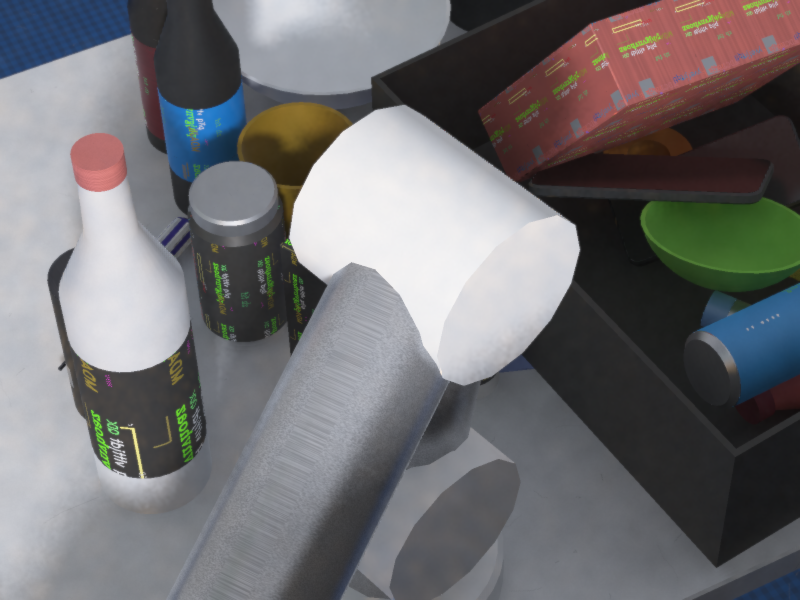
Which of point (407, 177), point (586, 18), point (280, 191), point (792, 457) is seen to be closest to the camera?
point (407, 177)

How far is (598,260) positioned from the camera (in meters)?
1.51

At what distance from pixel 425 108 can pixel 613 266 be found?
17.8cm

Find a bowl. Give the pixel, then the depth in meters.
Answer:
(725, 242), 1.444 meters

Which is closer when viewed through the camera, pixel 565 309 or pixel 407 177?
pixel 407 177

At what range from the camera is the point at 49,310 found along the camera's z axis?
4.923ft

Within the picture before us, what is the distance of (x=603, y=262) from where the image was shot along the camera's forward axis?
1.51 metres

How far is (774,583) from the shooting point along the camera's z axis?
210.3 centimetres

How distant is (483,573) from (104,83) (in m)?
0.56

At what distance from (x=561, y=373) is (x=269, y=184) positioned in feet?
0.77

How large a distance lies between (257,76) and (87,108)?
0.14 m

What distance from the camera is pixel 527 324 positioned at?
115.1 cm

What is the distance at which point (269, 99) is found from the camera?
5.370 feet

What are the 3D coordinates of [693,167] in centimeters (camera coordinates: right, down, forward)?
(20.5, -9.2, 146.4)

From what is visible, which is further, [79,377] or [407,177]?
[79,377]

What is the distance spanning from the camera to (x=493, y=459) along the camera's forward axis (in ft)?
4.00

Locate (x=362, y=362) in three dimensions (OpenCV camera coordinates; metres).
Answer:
(-0.020, 0.033, 1.093)

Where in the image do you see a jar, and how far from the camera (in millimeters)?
(238, 250), 1397 millimeters

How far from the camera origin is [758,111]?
161.0 centimetres
